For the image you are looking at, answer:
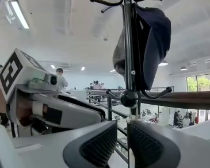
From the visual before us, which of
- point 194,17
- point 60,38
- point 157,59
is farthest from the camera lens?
point 60,38

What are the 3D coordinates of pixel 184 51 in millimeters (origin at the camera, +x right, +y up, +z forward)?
(4534, 1885, 3494)

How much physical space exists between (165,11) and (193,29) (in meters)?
1.69

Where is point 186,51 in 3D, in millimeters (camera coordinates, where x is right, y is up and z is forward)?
(4615, 1877, 3427)

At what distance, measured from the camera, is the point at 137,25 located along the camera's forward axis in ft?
0.66

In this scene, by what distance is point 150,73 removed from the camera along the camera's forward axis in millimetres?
161

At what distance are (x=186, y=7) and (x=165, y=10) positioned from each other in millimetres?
746

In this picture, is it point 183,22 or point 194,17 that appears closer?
point 194,17

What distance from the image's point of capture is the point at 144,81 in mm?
183

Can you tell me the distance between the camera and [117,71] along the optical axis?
298mm

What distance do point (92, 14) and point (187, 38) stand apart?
4.33m

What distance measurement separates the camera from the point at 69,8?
6.959ft

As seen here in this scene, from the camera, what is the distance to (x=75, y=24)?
2.92m

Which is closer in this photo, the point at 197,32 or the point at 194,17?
the point at 194,17

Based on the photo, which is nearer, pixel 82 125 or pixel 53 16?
pixel 82 125

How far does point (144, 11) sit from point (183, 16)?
384.4 centimetres

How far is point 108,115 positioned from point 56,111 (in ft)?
3.64

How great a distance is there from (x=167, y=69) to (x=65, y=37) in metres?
6.32

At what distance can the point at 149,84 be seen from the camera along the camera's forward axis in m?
0.17

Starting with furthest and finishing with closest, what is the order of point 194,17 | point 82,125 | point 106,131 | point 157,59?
point 194,17 → point 157,59 → point 82,125 → point 106,131

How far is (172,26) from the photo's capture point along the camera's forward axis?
96.00 inches

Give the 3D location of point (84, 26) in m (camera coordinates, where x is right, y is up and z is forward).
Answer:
(-0.865, 2.210, 3.034)

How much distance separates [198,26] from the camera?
71.50 inches
